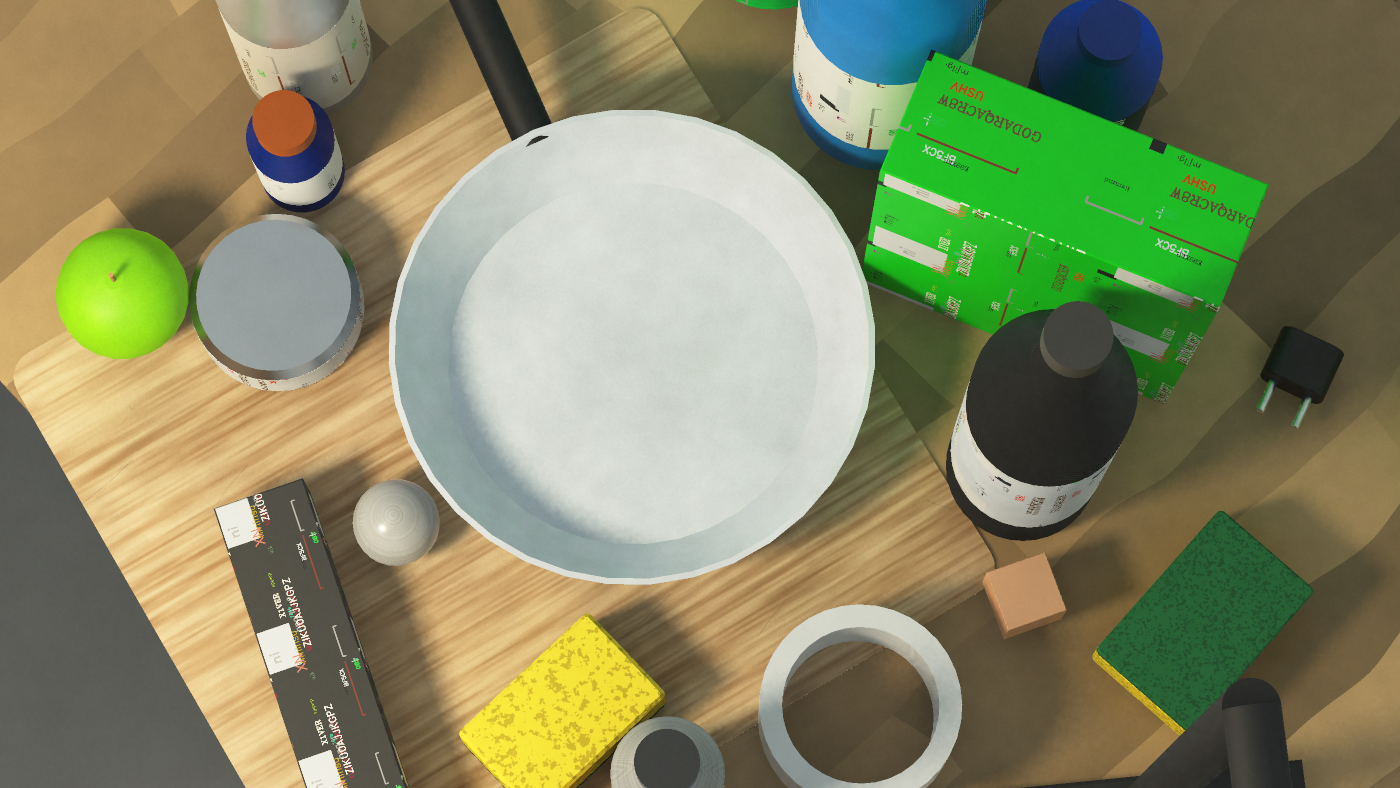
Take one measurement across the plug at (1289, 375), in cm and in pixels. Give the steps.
Real span ~ 3.4 cm
Endpoints: (1265, 364), (1326, 392)
Span in the image = sqrt((1326 - 1265)**2 + (392 - 364)**2) = 67 px
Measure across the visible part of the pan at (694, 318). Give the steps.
Real span ~ 23.6 cm
Endpoints: (405, 265), (874, 352)
Span in the image = sqrt((874 - 405)**2 + (352 - 265)**2) = 477 px
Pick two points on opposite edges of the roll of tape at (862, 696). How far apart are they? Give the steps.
Real span ~ 9.7 cm
Endpoints: (760, 696), (960, 696)
Span in the image = 960 - 760 = 200 px
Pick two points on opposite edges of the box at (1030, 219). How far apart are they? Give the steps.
Real span ~ 16.4 cm
Endpoints: (884, 161), (1223, 297)
Span in the image = sqrt((1223 - 884)**2 + (297 - 161)**2) = 365 px
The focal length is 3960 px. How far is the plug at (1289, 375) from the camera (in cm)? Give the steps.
Distance from the camera = focal length * real span / span in the image = 3960 * 3.4 / 67 = 201.0 cm
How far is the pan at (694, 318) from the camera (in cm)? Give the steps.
Distance from the camera = focal length * real span / span in the image = 3960 * 23.6 / 477 = 195.9 cm
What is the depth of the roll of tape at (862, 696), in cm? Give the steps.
Distance from the camera = focal length * real span / span in the image = 3960 * 9.7 / 200 = 192.1 cm
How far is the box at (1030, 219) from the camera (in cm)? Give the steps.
Distance from the camera = focal length * real span / span in the image = 3960 * 16.4 / 365 = 177.9 cm
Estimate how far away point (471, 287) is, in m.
2.00
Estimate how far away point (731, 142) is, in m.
1.98
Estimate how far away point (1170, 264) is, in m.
1.78
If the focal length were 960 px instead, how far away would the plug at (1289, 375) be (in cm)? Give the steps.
Distance from the camera = focal length * real span / span in the image = 960 * 3.4 / 67 = 48.7 cm
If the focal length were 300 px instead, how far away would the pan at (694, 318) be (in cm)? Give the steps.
Distance from the camera = focal length * real span / span in the image = 300 * 23.6 / 477 = 14.8 cm
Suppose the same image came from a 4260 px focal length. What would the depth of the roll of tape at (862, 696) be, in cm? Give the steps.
Distance from the camera = focal length * real span / span in the image = 4260 * 9.7 / 200 = 206.6 cm
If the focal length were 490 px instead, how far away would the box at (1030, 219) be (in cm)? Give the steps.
Distance from the camera = focal length * real span / span in the image = 490 * 16.4 / 365 = 22.0 cm
